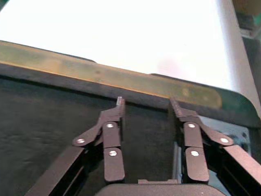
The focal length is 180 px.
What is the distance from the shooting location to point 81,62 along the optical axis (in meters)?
0.299

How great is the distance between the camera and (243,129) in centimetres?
29.2

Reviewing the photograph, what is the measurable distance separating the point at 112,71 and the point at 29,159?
0.172 m

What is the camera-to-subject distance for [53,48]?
0.340 metres

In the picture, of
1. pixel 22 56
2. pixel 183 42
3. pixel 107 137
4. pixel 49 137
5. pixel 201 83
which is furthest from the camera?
pixel 183 42

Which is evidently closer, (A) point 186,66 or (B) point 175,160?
(B) point 175,160

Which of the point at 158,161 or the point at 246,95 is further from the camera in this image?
the point at 246,95

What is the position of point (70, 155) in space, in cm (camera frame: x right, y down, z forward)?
(-3.1, 2.9, 9.0)

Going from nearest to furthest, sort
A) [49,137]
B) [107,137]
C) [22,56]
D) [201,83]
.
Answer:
[107,137]
[49,137]
[22,56]
[201,83]

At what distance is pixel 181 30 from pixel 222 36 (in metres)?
0.106

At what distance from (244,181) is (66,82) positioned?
9.81 inches

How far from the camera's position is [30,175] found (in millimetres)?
207

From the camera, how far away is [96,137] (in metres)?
0.105

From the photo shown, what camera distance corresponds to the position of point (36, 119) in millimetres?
241

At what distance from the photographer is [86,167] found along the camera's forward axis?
0.098m

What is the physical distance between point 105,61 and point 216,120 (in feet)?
0.739

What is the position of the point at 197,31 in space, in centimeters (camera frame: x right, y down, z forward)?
(16.4, -16.1, 42.9)

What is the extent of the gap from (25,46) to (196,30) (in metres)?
0.369

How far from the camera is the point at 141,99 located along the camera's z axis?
27.8 cm

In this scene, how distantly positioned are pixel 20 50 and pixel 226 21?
1.597 ft

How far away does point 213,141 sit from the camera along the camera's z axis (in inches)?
3.91

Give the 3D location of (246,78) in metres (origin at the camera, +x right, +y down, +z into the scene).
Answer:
(0.251, -0.041, 0.375)

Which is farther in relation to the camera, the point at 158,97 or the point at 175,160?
the point at 158,97
